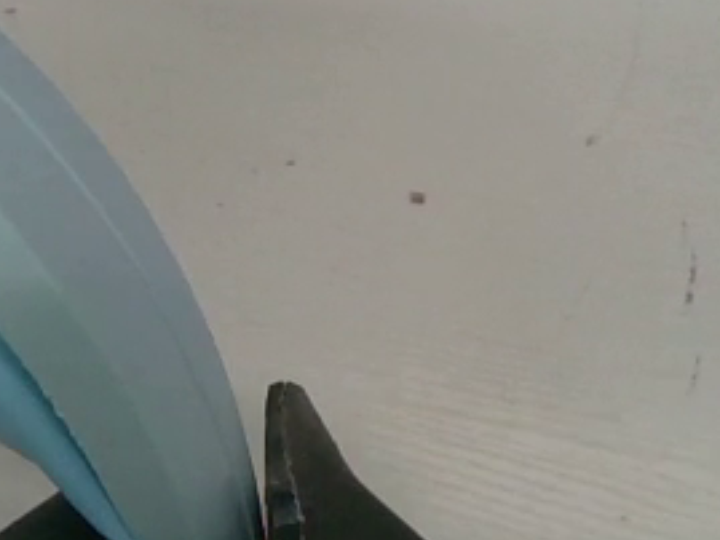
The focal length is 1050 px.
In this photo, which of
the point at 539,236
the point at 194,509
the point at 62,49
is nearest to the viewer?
the point at 194,509

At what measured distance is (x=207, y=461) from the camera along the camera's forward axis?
0.095 m

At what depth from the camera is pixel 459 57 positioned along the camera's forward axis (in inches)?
17.72

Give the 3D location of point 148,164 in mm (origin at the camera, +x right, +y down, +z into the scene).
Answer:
(-92, -46, 451)

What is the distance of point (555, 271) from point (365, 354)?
0.082 m

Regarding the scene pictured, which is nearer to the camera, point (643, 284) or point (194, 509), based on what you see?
point (194, 509)

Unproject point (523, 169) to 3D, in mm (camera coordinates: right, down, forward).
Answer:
(66, -41, 436)

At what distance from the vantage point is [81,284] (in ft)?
0.271

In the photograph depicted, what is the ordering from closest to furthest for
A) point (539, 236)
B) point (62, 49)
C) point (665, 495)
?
point (665, 495) → point (539, 236) → point (62, 49)

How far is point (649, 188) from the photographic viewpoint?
42.9cm

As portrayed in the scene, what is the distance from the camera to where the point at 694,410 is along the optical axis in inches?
16.04

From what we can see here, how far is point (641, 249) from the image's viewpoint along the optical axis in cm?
42.4

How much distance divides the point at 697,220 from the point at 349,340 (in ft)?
0.477

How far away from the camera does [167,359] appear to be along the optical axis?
91 millimetres

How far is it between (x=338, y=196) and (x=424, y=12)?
0.294 feet

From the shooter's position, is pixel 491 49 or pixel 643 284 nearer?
pixel 643 284

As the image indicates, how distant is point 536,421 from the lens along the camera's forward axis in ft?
1.349

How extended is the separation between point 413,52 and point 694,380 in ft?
0.580

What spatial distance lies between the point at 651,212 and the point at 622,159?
0.025m

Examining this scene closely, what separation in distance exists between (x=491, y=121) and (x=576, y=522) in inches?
6.49

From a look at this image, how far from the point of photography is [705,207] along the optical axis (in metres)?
0.425

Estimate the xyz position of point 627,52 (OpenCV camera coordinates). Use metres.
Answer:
(0.110, -0.090, 0.444)
